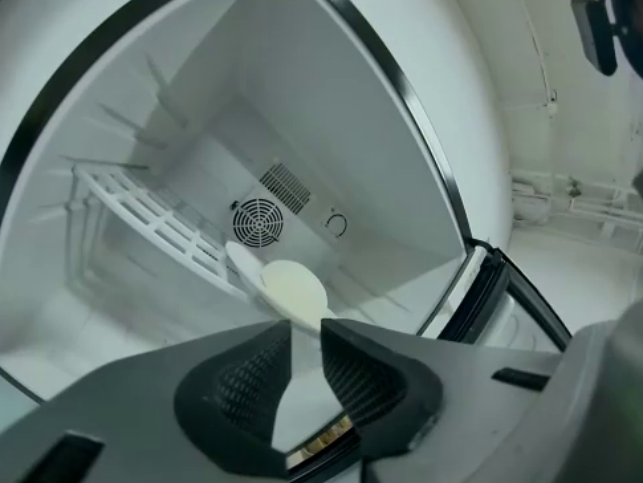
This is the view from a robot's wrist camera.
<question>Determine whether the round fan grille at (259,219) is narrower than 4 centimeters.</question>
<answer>No</answer>
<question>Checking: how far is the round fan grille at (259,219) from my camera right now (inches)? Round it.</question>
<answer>12</answer>
